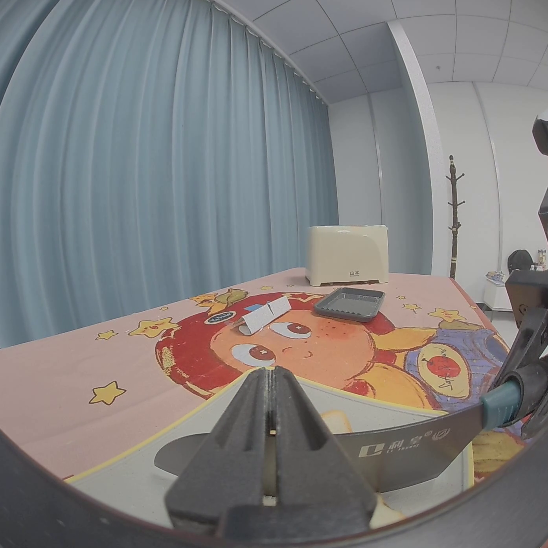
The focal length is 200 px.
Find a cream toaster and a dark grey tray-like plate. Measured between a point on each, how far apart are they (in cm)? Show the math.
Cream toaster: pixel (344, 253), depth ≈ 52.0 cm
Dark grey tray-like plate: pixel (346, 303), depth ≈ 38.1 cm
Difference across the image ≈ 11.9 cm
Depth difference = 52.0 − 38.1 = 13.9 cm
Distance = √(difference across the image² + depth difference²) = √(11.9² + 13.9²) = 18.3 cm
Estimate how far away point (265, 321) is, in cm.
31.2
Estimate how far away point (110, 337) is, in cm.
26.6
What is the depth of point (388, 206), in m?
2.328
